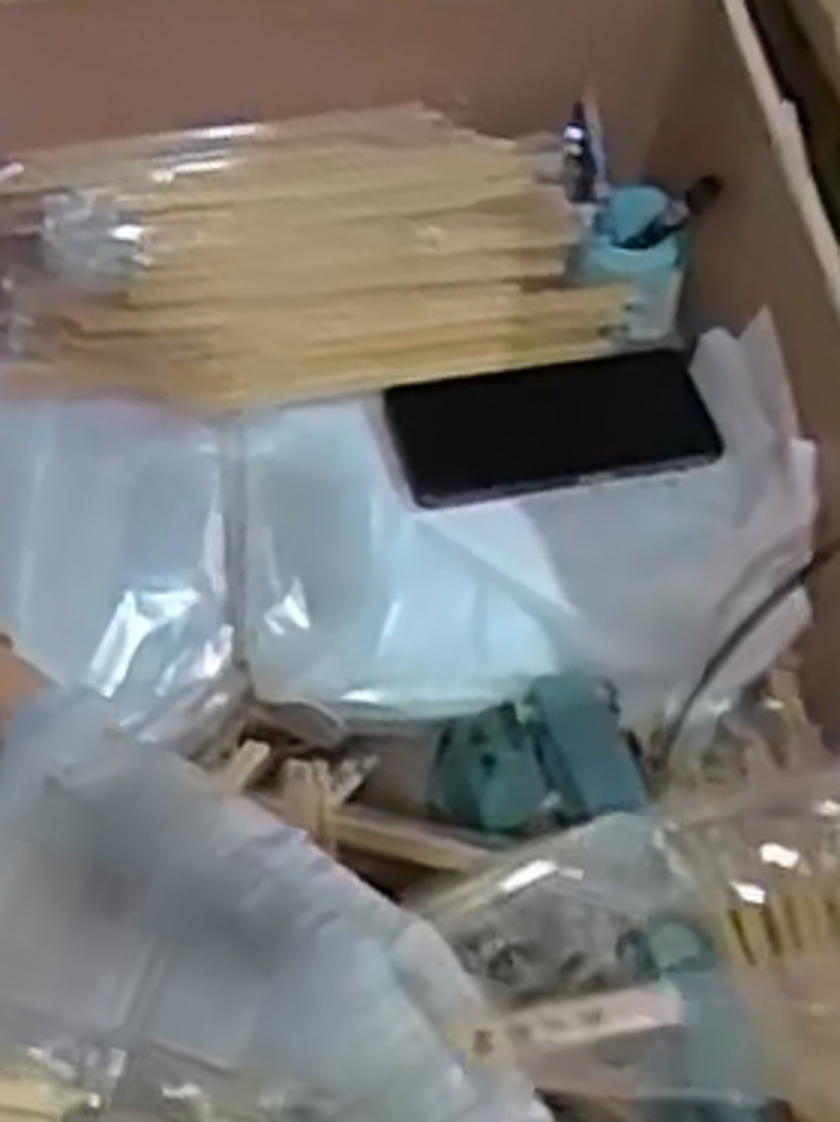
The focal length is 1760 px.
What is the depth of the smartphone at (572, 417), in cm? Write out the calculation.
Edges: (393, 454), (705, 404)
Physical size parallel to the image plane ≈ 16.5 cm
Size in pixels = √((705 − 393)² + (454 − 404)²) = 316 px
Distance = focal length × physical size ÷ size in pixels = 1760 × 16.5 ÷ 316 = 91.9 cm
